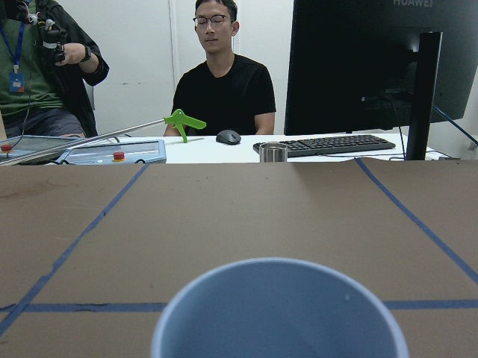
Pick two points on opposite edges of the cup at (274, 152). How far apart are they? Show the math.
Actual span ≈ 5.5 cm
Endpoints: (259, 152), (287, 152)
Span in pixels = 287 - 259 = 28 px
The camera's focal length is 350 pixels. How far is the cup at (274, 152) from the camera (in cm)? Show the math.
Distance = focal length * actual span / span in pixels = 350 * 5.5 / 28 = 68.8 cm
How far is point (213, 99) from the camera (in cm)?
155.3
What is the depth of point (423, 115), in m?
0.699
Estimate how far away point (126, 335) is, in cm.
25.5
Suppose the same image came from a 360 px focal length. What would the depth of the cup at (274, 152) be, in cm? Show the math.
Distance = focal length * actual span / span in pixels = 360 * 5.5 / 28 = 70.7 cm
